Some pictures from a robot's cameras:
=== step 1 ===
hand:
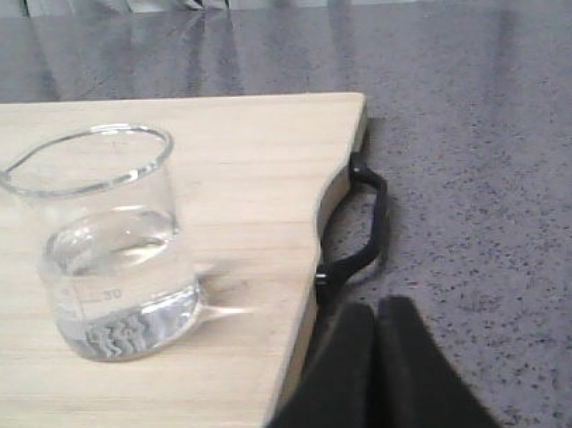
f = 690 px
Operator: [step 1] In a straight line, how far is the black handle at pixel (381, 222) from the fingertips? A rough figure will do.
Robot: About 18 centimetres from the black handle at pixel (381, 222).
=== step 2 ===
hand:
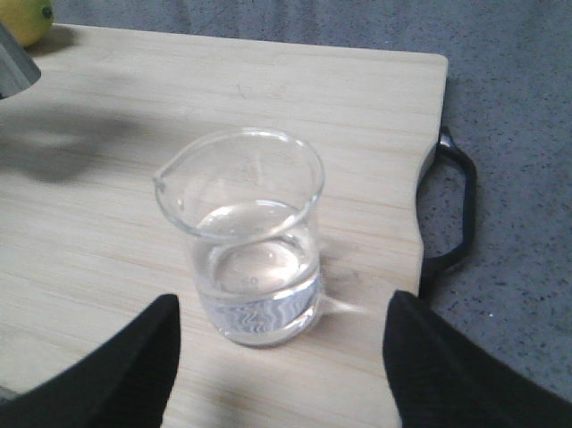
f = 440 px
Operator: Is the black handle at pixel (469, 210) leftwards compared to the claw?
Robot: no
